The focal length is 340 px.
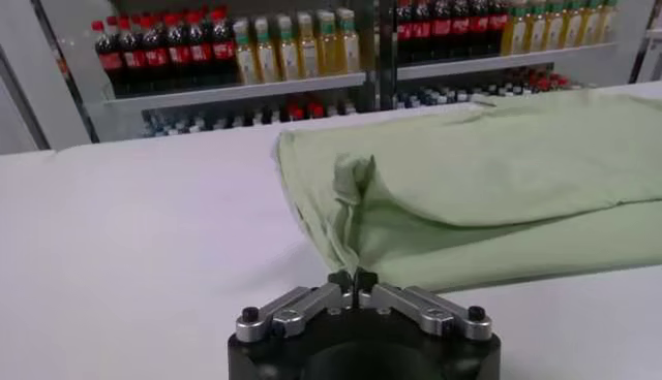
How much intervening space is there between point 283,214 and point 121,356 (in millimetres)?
166

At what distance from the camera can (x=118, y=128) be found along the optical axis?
1.245 metres

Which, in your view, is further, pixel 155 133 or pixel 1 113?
pixel 1 113

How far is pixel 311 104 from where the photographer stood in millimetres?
1326

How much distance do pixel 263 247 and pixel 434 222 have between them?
0.146m

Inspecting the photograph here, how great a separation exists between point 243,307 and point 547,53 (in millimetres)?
1469

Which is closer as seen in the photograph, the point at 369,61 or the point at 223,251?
the point at 223,251

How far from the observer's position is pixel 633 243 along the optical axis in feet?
0.835

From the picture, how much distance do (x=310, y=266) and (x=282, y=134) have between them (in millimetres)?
248

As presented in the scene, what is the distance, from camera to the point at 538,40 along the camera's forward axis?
126.0cm

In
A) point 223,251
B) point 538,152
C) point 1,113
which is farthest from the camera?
point 1,113

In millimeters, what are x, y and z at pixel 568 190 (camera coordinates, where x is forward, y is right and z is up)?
(320, 224, 5)

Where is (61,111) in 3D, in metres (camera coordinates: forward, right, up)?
(1.713, -1.367, 0.429)

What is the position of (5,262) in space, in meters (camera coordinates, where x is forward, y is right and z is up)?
(0.290, -0.278, -0.057)

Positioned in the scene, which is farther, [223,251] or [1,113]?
[1,113]

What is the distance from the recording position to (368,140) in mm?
440

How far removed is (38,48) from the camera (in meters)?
1.574

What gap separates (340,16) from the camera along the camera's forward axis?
1.162m

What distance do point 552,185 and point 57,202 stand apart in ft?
1.697

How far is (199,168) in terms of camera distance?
420 millimetres

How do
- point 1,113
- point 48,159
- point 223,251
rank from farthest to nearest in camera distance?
1. point 1,113
2. point 48,159
3. point 223,251

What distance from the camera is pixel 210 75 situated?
1173 mm
